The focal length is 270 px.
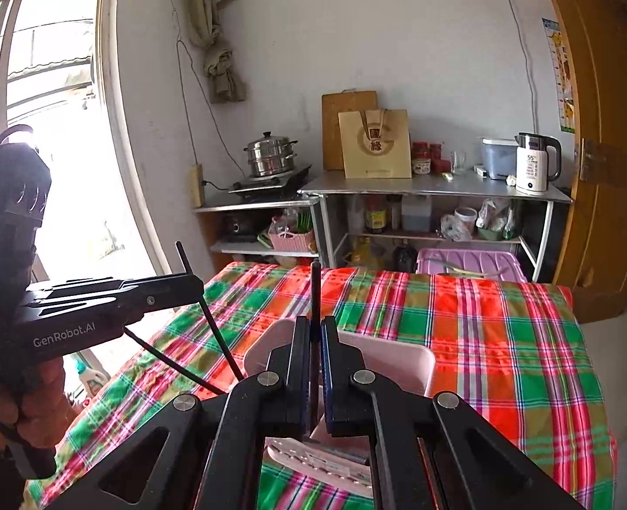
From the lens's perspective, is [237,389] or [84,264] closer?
[237,389]

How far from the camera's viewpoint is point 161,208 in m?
1.20

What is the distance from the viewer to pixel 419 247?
4.743 feet

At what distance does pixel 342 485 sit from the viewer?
0.19m

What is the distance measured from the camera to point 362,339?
0.21 m

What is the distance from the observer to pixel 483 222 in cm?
116.3

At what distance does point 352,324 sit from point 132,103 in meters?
1.34

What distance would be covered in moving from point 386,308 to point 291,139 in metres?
1.34

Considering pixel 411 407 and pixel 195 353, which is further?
pixel 195 353

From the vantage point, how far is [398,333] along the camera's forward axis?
1.258 feet

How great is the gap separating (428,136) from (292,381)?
145.4cm

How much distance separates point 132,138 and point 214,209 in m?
0.58

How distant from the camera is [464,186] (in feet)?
3.14

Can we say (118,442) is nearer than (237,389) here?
No

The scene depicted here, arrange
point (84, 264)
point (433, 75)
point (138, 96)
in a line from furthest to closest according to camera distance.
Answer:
point (84, 264)
point (433, 75)
point (138, 96)

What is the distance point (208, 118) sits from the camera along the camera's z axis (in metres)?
1.35

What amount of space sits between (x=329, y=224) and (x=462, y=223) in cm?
68.9

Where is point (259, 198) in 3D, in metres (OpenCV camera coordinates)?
(-0.259, -0.271, 1.249)

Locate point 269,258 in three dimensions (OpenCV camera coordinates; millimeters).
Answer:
(-279, 25, 1683)

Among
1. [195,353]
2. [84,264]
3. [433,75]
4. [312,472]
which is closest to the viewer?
[312,472]

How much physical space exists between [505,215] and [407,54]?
0.97 m

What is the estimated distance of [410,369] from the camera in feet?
0.64

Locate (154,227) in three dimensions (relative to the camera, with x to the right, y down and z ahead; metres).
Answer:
(-0.796, -0.137, 1.173)
